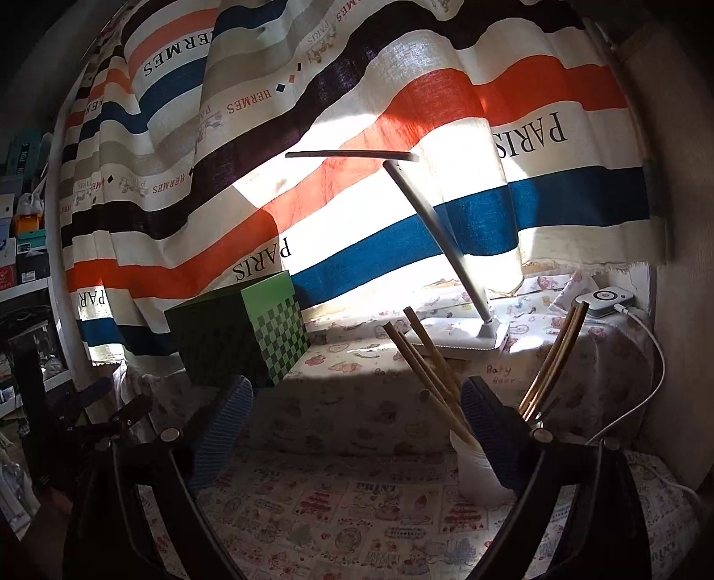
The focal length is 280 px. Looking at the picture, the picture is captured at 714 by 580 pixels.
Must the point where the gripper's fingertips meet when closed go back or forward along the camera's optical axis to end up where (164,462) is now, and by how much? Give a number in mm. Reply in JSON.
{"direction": "back", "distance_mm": 76}

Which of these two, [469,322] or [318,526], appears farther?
[469,322]

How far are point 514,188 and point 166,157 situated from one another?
0.600 metres

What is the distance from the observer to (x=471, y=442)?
0.682 ft

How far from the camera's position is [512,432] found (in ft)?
0.221

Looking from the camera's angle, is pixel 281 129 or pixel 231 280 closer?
pixel 281 129

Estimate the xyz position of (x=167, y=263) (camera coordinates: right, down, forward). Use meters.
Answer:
(-0.346, -0.068, 0.411)

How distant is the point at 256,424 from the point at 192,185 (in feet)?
1.282

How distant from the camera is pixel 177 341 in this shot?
0.353 metres

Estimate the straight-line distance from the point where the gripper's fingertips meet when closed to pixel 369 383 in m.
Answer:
0.202

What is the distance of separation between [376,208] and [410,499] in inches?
15.08

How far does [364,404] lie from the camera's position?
33.0 centimetres

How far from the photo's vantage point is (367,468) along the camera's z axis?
0.325 meters

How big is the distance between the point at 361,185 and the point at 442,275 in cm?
17.2

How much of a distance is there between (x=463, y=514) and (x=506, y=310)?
282 mm

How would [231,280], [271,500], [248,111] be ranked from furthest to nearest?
[231,280]
[248,111]
[271,500]

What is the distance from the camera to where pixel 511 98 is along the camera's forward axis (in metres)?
0.226

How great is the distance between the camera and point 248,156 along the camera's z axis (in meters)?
0.361

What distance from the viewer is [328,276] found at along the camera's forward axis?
43.6cm

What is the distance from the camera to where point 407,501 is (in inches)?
10.00

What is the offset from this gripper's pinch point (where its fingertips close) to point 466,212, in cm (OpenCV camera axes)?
(10.9, -12.7, 12.4)

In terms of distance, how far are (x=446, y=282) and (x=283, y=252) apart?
0.271 m

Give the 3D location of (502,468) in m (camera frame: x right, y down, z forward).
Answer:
(0.046, 0.053, 0.066)

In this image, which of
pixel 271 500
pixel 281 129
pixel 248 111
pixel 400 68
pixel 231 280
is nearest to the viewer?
pixel 400 68

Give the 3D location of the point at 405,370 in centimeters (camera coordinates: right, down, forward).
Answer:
(5.6, 8.0, 30.7)

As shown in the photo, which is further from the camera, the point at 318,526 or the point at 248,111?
the point at 248,111

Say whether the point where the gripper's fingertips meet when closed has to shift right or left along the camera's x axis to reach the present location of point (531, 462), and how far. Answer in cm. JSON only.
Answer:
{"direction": "right", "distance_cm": 4.9}
